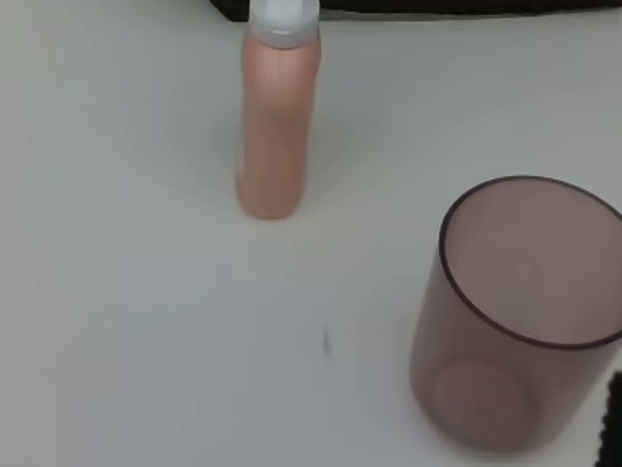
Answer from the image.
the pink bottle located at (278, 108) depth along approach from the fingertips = 28.8 cm.
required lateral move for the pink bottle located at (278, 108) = Right.
